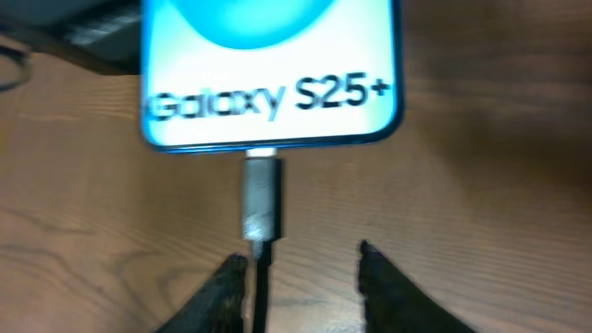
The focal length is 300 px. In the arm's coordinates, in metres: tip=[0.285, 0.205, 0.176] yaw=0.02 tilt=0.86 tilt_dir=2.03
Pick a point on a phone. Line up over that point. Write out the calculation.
Phone: pixel (272, 73)
Spot straight below the gripper: (391, 271)
Error right in the picture ≈ 0.010 m, ignoring height (the point only appears left of the landing spot because of the viewpoint)
Error up in the picture ≈ 0.051 m
Picture right, in the arm's axes = (cos(yaw), sin(yaw)) = (cos(0.02), sin(0.02)) = (1.000, 0.020)
Picture up, in the arm's axes = (-sin(yaw), cos(yaw)) = (-0.020, 1.000)
Move = error right · picture right + error up · picture up = 0.010 · (1.000, 0.020) + 0.051 · (-0.020, 1.000) = (0.009, 0.051) m
New position = tip + move = (0.285, 0.205) + (0.009, 0.051) = (0.294, 0.256) m
Length of the move = √(0.009² + 0.051²) = 0.052 m
Lined up already (within 0.02 m)? 0.052 ≥ 0.02, so no
